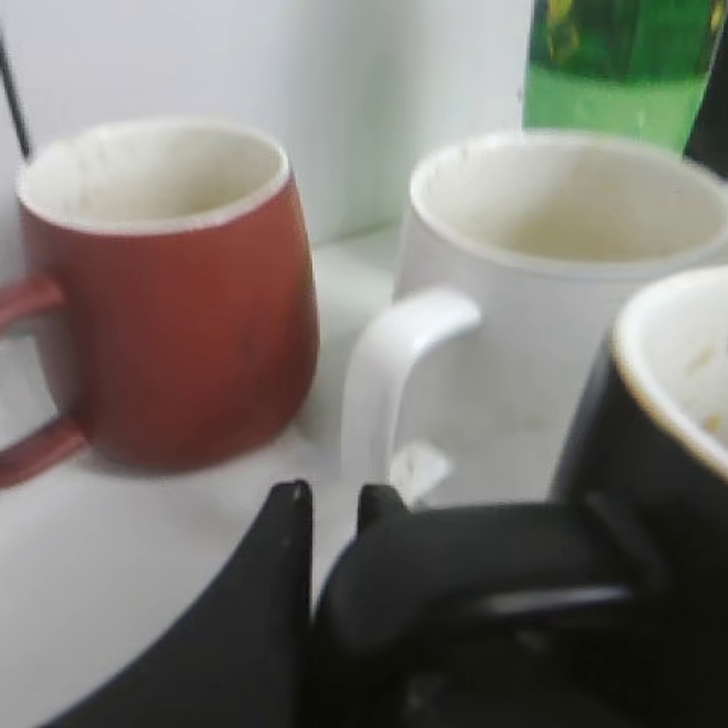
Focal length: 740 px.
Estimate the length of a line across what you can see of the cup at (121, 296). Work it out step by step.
Physical span ≈ 10.8 cm
Edges: (104, 126), (138, 464)
Span in pixels = √((138 - 104)² + (464 - 126)²) = 340 px
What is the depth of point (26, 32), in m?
0.251
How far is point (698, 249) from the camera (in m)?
0.176
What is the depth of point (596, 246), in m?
0.226
